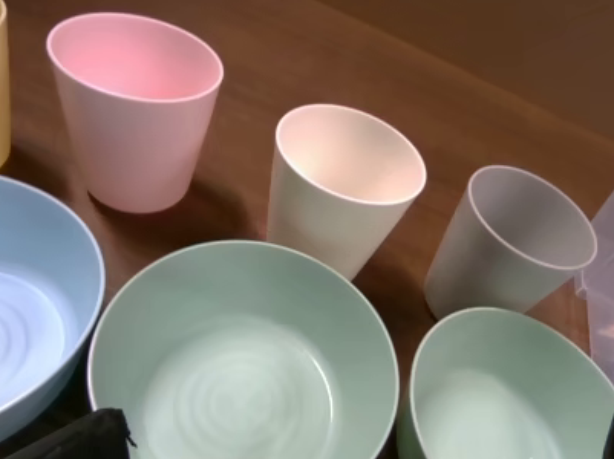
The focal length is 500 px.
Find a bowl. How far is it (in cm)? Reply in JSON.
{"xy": [244, 357], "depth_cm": 24.3}
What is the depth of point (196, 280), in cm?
22.5
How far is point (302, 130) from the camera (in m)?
0.26
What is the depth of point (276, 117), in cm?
38.8
